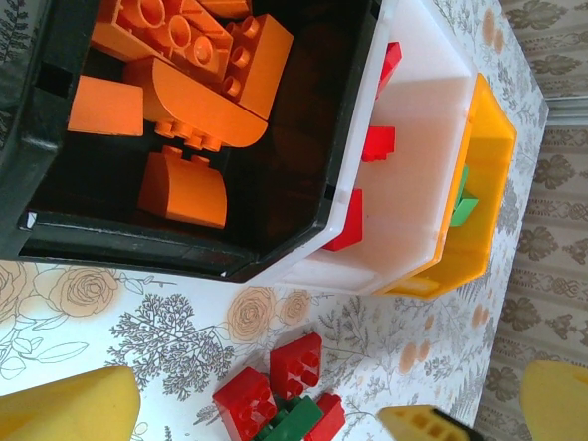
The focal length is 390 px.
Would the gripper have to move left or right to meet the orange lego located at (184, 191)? left
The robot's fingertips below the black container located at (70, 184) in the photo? yes
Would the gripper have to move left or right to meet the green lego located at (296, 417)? left
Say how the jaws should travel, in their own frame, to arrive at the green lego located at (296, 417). left by 20 mm, down by 165 mm and forward by 125 mm
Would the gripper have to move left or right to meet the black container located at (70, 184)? left
